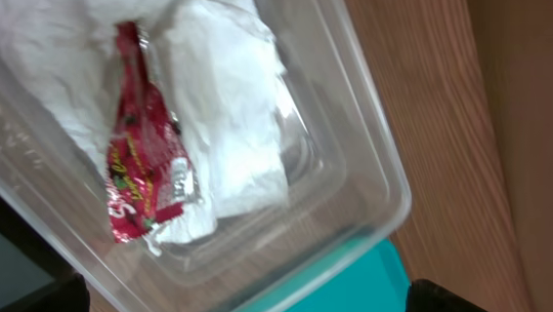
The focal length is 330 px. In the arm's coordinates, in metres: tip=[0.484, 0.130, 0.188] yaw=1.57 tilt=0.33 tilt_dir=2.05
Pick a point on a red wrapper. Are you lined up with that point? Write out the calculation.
Red wrapper: pixel (149, 162)
Where the gripper would land: (185, 162)
Error right in the picture ≈ -0.024 m
Error up in the picture ≈ 0.004 m
Picture right, in the arm's axes = (cos(yaw), sin(yaw)) = (cos(1.57), sin(1.57)) = (0.001, 1.000)
Picture up, in the arm's axes = (-sin(yaw), cos(yaw)) = (-1.000, 0.001)
Move = error right * picture right + error up * picture up = -0.024 * (0.001, 1.000) + 0.004 * (-1.000, 0.001) = (-0.004, -0.024) m
New position = tip + move = (0.484, 0.130) + (-0.004, -0.024) = (0.480, 0.106) m
Distance to move = sqrt((-0.004)^2 + (-0.024)^2) = 0.024 m
Lined up (within 0.02 m)? 0.024 >= 0.02, so no
